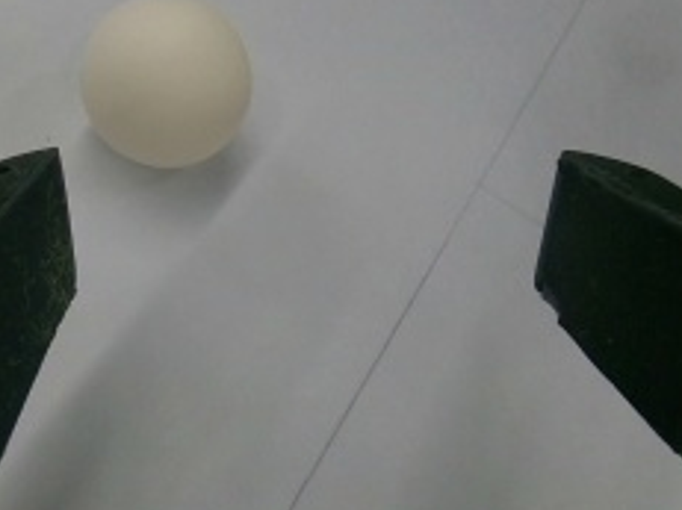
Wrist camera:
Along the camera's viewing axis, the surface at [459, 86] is 20.8 centimetres out.
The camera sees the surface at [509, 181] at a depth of 19.5 centimetres.
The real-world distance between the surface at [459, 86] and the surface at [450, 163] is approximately 3.2 centimetres.
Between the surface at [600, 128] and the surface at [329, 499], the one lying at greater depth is the surface at [600, 128].
